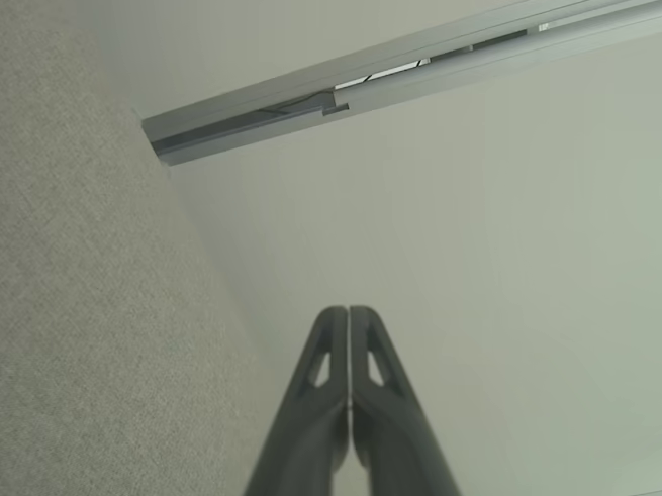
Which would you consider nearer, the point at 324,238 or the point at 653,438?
the point at 324,238

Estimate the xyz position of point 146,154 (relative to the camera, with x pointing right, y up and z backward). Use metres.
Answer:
(-0.132, 0.067, -0.369)

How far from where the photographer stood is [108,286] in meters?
0.261

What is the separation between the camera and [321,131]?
66.0 centimetres

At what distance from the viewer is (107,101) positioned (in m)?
0.330

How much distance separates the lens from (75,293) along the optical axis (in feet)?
0.770

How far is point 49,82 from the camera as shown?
0.268 metres

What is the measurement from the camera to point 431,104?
0.642 metres

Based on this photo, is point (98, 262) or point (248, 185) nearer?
point (98, 262)

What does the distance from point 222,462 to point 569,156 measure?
0.585 m

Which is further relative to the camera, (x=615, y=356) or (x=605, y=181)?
(x=615, y=356)

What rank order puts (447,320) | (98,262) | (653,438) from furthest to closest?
(653,438), (447,320), (98,262)

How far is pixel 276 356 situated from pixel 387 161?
387 mm

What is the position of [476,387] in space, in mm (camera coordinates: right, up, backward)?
(263, -252, -872)

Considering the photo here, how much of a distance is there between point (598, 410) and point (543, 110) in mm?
581

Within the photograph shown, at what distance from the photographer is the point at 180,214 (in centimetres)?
40.4

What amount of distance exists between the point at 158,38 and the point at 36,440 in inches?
20.36

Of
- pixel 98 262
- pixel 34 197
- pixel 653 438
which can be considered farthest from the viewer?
pixel 653 438

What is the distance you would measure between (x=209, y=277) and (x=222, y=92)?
0.977ft

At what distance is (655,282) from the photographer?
741 mm

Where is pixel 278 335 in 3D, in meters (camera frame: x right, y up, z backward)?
(-0.087, -0.147, -0.828)

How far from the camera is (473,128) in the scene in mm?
655

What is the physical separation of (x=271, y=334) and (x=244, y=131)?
339 mm
